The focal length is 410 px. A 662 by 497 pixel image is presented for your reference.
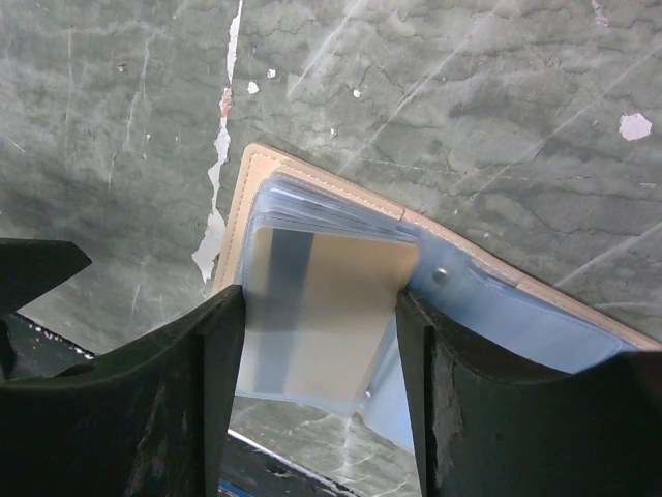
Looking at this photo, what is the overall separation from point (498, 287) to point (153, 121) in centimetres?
13.9

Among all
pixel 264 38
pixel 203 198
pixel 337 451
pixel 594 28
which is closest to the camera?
pixel 594 28

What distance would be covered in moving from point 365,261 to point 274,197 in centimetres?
3.9

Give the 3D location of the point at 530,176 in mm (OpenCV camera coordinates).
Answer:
(56, -20, 119)

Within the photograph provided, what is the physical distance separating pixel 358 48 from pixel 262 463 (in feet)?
0.78

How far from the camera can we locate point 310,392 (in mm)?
178

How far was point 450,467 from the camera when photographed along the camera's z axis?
0.08 m

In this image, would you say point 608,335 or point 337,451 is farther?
point 337,451

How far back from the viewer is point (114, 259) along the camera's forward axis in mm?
201

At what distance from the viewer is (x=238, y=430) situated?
239 millimetres

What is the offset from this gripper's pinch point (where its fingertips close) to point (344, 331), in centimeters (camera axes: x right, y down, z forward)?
(0.5, 1.7, 0.9)

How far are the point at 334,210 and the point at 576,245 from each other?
0.08 metres

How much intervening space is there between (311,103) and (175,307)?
0.421ft

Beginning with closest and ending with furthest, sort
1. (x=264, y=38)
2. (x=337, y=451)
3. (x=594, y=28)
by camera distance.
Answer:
1. (x=594, y=28)
2. (x=264, y=38)
3. (x=337, y=451)

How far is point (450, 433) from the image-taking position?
0.261ft

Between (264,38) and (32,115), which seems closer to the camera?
(264,38)

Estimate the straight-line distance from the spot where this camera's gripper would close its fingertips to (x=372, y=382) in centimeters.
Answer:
5.2

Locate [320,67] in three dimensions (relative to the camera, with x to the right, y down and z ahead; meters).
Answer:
(-0.006, -0.054, 0.124)

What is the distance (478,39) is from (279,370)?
0.14 meters

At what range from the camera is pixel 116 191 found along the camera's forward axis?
17.8 centimetres

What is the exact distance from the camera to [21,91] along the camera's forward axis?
16.8 cm

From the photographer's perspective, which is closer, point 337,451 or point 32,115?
point 32,115

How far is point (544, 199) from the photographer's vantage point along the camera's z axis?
0.12 metres

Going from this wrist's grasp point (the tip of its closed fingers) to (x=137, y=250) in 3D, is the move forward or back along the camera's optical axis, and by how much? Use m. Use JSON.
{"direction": "forward", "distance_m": 0.042}

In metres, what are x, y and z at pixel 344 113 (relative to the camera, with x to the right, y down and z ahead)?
(0.002, -0.042, 0.128)

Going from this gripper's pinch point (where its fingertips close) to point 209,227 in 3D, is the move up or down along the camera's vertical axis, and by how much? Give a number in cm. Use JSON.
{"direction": "up", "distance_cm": 2.4}

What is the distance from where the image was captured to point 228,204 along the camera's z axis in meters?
0.16
